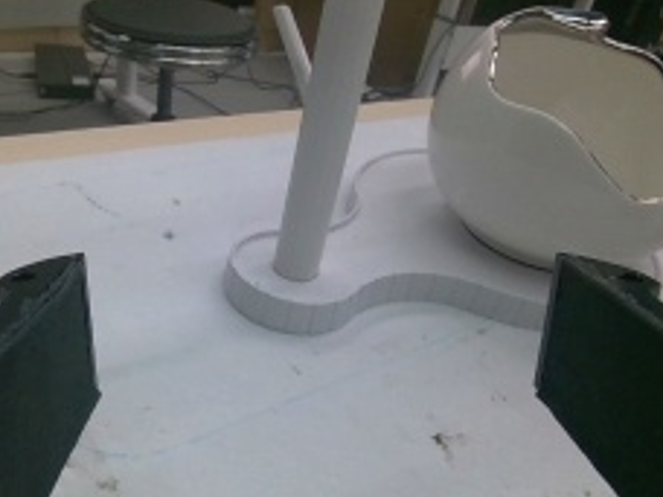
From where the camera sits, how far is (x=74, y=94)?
1.95 meters

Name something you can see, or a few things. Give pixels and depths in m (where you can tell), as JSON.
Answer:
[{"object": "post", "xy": [341, 100], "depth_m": 0.232}, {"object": "bowl", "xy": [583, 143]}]

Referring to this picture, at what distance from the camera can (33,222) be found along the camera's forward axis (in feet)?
0.92

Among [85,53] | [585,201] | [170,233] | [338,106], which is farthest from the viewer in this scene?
[85,53]

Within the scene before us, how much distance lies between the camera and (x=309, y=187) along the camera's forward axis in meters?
0.25

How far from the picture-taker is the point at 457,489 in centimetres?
20.7

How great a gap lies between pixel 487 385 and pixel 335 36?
146 mm

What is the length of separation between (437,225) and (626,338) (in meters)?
0.25

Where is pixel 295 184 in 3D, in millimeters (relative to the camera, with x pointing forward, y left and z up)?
(251, 15, 25)

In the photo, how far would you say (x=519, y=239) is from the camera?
0.987ft

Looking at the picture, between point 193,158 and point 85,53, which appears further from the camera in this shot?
point 85,53

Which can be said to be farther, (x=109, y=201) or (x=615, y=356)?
(x=109, y=201)

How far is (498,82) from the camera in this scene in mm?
336

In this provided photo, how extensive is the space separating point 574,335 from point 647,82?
0.949 feet

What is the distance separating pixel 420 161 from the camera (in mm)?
408

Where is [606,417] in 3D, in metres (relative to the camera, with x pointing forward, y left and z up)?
(0.093, -0.039, -0.024)

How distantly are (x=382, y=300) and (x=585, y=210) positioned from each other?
0.302 ft

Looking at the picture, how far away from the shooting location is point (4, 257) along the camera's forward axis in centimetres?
25.4
